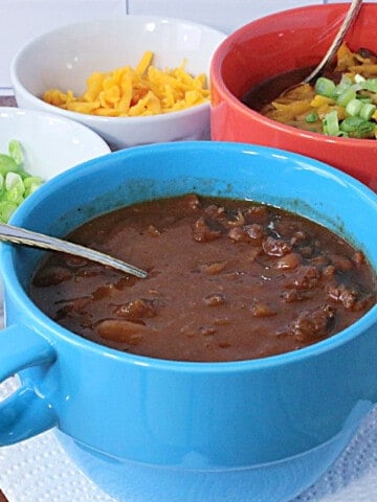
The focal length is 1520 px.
What's the end-to-end length of the white ceramic bowl seen at (x=111, y=53) in inches? Return JSON.
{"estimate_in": 4.4}
Need depth of the white ceramic bowl seen at (x=111, y=53) from the camera. In inches, please. Return JSON.
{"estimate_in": 34.9}
